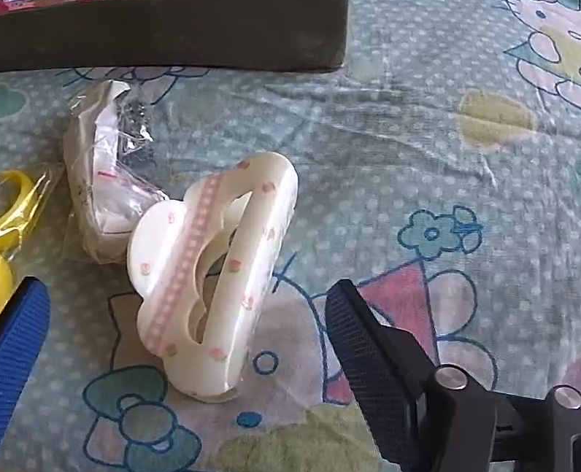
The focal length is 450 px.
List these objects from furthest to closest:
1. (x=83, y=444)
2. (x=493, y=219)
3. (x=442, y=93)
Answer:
(x=442, y=93)
(x=493, y=219)
(x=83, y=444)

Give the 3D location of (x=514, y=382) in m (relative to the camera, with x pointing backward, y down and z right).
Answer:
(-0.121, 0.046, 0.071)

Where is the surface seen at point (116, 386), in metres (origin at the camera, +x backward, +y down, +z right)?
(-0.126, 0.048, -0.051)

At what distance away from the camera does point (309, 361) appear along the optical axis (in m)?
0.131

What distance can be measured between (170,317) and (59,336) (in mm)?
48

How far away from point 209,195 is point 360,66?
0.319ft

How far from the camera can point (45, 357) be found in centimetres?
12.8

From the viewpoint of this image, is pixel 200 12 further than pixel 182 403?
Yes

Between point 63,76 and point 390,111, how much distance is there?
0.149m

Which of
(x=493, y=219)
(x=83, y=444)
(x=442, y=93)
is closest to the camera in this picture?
(x=83, y=444)

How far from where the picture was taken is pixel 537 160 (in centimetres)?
15.7

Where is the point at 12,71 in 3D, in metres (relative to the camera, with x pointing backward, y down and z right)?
(-0.184, -0.082, -0.140)

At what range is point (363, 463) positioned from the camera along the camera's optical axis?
0.115 m

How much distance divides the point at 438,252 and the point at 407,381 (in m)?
0.072

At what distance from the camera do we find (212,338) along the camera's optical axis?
0.370 feet

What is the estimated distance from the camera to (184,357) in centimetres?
11.2

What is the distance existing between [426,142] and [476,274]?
0.053 meters

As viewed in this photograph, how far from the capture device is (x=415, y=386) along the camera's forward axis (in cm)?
8.1

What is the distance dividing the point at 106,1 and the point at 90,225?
3.64 inches

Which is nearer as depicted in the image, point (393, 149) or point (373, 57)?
point (393, 149)

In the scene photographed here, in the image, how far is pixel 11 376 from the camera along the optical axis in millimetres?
81

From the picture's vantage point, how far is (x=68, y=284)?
142mm

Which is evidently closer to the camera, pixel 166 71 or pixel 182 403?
pixel 182 403
